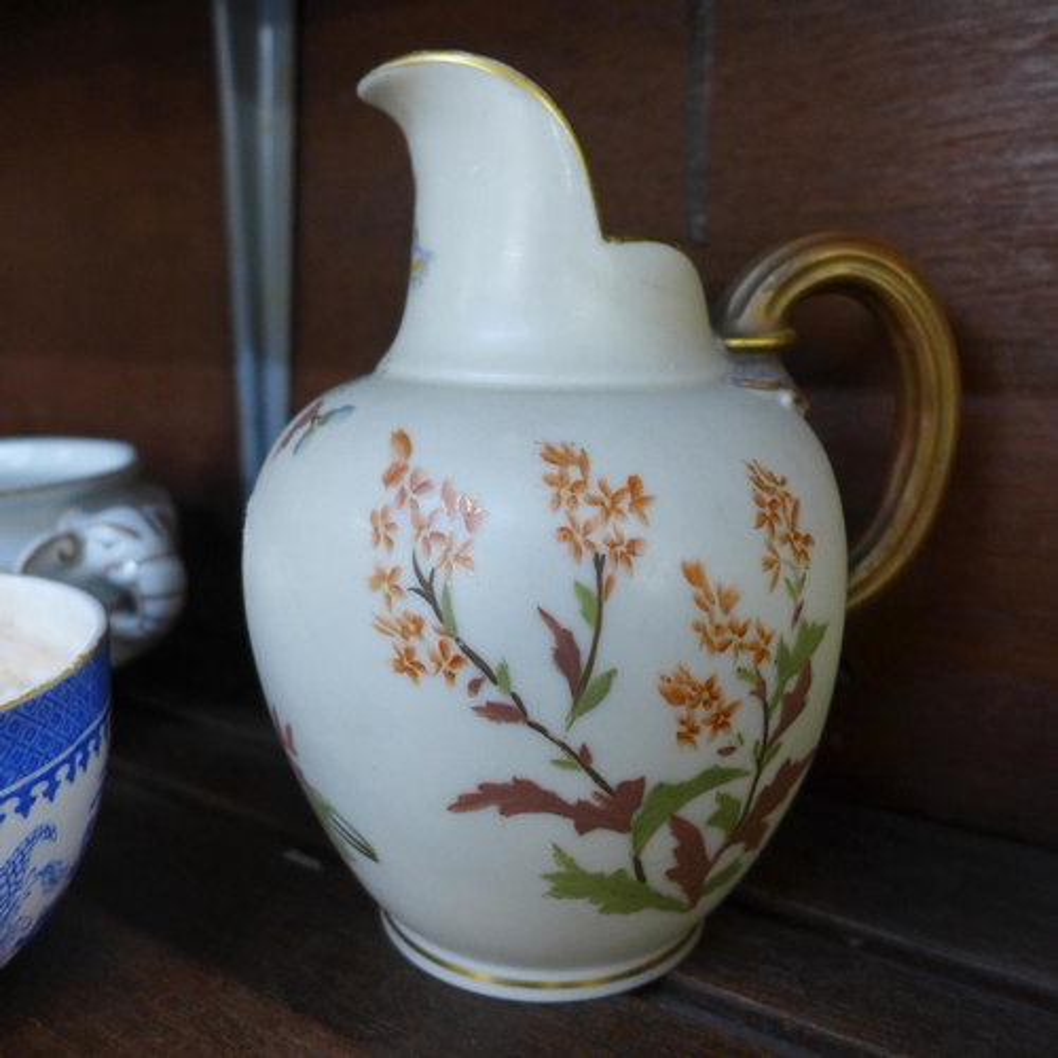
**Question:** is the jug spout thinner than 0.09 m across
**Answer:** yes

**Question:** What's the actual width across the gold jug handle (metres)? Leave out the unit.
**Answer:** 0.039

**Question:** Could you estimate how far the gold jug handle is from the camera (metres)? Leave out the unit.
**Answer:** 0.309

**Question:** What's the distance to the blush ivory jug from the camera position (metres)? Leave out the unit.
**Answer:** 0.257

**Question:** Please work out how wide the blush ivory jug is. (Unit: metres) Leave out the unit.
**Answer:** 0.106

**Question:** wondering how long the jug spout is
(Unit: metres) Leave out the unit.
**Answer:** 0.069

